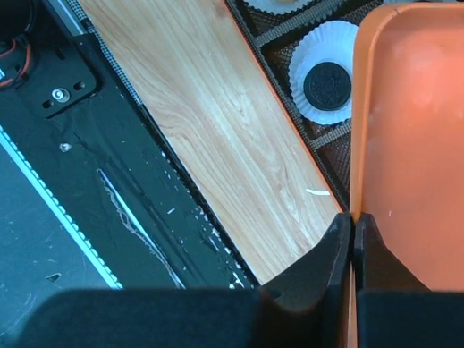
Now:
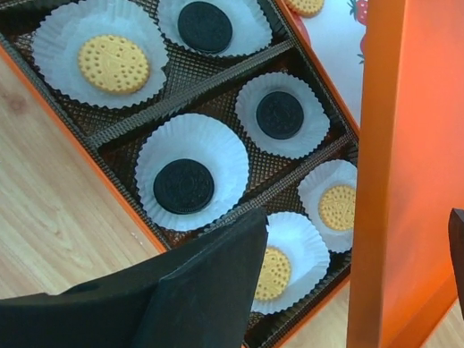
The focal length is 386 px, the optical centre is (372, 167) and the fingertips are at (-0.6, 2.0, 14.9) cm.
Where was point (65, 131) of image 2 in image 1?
[240, 31]
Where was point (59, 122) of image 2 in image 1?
[237, 24]
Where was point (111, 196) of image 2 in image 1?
[267, 87]
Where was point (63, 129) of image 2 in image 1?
[240, 30]
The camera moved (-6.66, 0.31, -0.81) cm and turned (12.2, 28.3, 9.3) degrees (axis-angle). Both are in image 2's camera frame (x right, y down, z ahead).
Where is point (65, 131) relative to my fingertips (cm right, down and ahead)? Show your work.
Match in image 1: (240, 31)
Lens distortion: small
Without the rotation = (240, 31) rotated by (-12.2, -28.3, -9.3) degrees = (-50, 134)
Disparity in x = -50 − 65 = -115 px
Pixels from centre = -50 − 372 = -422 px
Depth = (focal length × move right − pixels from centre × move ahead) / disparity = (386 × (-6.66) − (-422) × (-0.81)) / (-115) = (-2570.76 − 341.82) / (-115) = -2912.58 / (-115) = 25.3 cm
Right of the camera ≈ -20.4 cm
Down from the camera ≈ -2.4 cm
From the fingertips = (right, down, depth) − fingertips = (-20.4, -2.4, 25.3) − (-0.6, 2.0, 14.9) = (-19.8, -4.4, 10.4) cm
Would closing now pinch that exact spot? no
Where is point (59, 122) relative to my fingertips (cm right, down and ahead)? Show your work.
Match in image 1: (237, 24)
Lens distortion: small
Without the rotation = (237, 24) rotated by (-12.2, -28.3, -9.3) degrees = (-56, 125)
Disparity in x = -56 − 59 = -115 px
Pixels from centre = -56 − 372 = -428 px
Depth = (focal length × move right − pixels from centre × move ahead) / disparity = (386 × (-6.66) − (-428) × (-0.81)) / (-115) = (-2570.76 − 346.68) / (-115) = -2917.44 / (-115) = 25.4 cm
Right of the camera ≈ -20.9 cm
Down from the camera ≈ -3.0 cm
From the fingertips = (right, down, depth) − fingertips = (-20.9, -3.0, 25.4) − (-0.6, 2.0, 14.9) = (-20.3, -5.0, 10.5) cm
Would closing now pinch that exact spot? no
